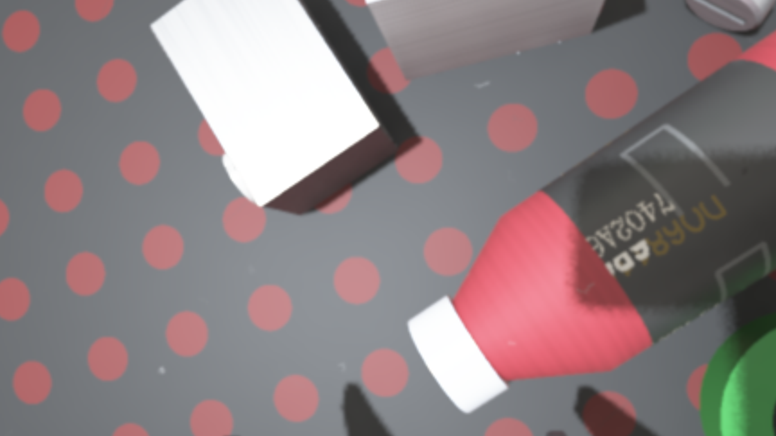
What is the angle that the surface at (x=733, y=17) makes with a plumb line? 1°
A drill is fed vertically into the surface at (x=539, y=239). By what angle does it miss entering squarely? 34°
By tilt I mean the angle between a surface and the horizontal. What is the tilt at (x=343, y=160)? 89°
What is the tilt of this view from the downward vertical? 10°
